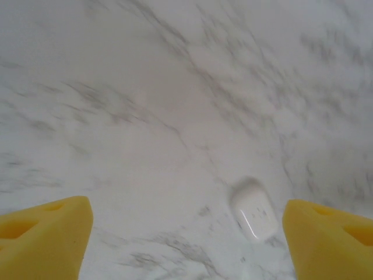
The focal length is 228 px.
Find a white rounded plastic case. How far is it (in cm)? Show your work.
Position in the image: (253, 206)
Endpoints: (239, 185), (268, 238)
Apparent span = sqrt((268 - 239)**2 + (238 - 185)**2) = 60 px
Physical span ~ 7.2 cm
Distance = focal length * physical span / apparent span = 228 * 7.2 / 60 = 27.4 cm
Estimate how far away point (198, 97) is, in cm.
27.0
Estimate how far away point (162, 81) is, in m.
0.262
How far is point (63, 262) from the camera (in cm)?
7.7
